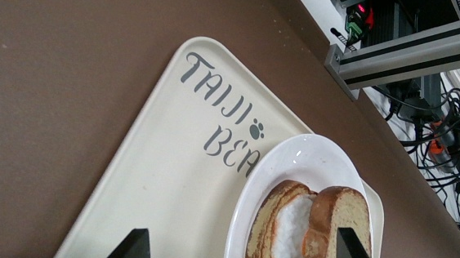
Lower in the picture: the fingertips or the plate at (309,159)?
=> the fingertips
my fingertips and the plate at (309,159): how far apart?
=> 17.0 cm
